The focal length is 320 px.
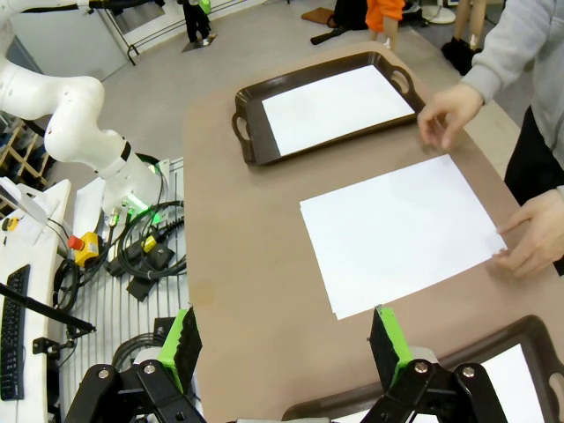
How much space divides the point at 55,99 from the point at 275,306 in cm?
64.9

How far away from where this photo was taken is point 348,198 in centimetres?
54.1

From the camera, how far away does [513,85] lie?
1713 mm

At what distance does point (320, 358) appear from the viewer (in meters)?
0.417

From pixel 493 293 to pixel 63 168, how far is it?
3377mm

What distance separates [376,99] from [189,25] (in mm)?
3175

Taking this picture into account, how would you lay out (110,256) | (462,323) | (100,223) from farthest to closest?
1. (100,223)
2. (110,256)
3. (462,323)

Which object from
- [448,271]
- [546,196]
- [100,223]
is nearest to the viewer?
[546,196]

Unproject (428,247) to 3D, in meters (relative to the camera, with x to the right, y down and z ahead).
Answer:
(0.226, 0.042, 0.457)

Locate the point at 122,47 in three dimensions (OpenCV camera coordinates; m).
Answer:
(-2.099, -2.254, 3.342)

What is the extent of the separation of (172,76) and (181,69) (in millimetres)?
125

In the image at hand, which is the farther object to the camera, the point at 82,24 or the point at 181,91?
the point at 82,24

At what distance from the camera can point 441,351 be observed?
0.373 metres

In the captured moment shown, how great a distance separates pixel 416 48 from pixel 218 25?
7.810 ft

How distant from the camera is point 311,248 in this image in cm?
51.1

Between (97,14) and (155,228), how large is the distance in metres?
3.820

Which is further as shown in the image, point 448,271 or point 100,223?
point 100,223

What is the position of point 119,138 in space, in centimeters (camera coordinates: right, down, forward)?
(-40.6, -20.2, 70.2)

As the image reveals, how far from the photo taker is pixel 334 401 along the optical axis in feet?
1.184

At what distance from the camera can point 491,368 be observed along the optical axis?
333 millimetres

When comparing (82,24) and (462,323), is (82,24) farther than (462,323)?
Yes

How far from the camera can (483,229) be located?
1.456 feet

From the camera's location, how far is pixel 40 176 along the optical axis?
95.93 inches
